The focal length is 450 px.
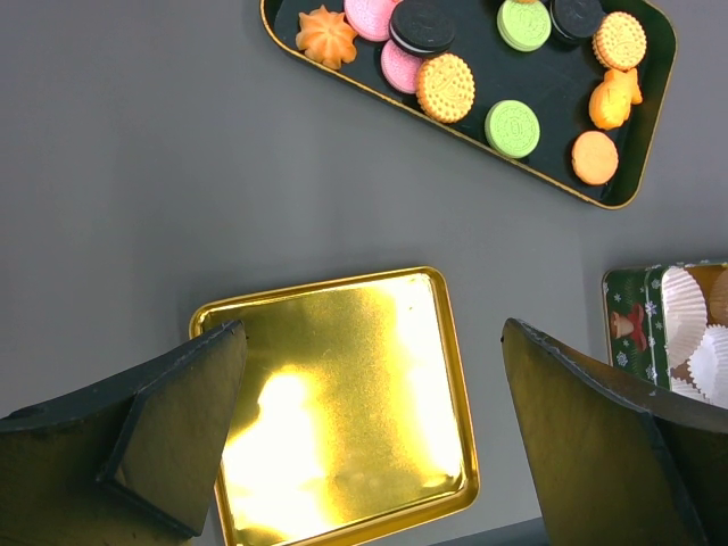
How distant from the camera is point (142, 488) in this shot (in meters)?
0.085

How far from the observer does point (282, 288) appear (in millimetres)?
300

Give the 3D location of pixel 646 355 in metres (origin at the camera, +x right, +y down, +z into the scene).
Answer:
(0.207, 0.061, 0.329)

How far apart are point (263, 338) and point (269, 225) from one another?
0.247ft

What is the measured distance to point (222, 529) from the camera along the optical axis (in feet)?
0.927

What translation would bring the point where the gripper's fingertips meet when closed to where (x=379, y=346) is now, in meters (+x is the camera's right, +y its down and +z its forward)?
(0.006, 0.032, 0.164)

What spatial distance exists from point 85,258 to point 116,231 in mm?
24

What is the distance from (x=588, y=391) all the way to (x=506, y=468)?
0.934ft

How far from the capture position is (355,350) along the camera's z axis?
1.014 ft

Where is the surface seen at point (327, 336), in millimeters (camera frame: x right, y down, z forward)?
(-29, 43, 304)

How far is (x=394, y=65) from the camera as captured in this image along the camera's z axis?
31.4 centimetres

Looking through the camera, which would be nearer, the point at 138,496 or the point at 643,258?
the point at 138,496

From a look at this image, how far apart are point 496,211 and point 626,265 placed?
0.425 feet

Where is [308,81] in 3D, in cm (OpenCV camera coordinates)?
(-4.3, -13.5, 31.0)

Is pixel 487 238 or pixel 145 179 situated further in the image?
pixel 487 238

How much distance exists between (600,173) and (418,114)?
161 mm

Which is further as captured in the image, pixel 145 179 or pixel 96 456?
pixel 145 179

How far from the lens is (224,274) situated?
290mm

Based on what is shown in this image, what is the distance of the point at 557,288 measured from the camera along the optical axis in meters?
0.355

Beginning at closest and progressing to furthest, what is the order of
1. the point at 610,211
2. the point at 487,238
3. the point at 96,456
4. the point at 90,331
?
the point at 96,456
the point at 90,331
the point at 487,238
the point at 610,211

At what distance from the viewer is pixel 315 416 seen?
0.301 metres

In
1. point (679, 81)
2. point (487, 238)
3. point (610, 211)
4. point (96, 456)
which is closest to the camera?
point (96, 456)

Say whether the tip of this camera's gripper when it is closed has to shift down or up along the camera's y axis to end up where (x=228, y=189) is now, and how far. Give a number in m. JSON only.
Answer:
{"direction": "up", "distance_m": 0.075}

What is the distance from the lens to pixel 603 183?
0.365 meters

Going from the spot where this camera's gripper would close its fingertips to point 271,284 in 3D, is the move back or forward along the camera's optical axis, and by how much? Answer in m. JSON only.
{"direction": "forward", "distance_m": 0.149}

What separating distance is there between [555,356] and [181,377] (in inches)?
3.46

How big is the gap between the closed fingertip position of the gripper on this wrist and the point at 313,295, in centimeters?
15.9
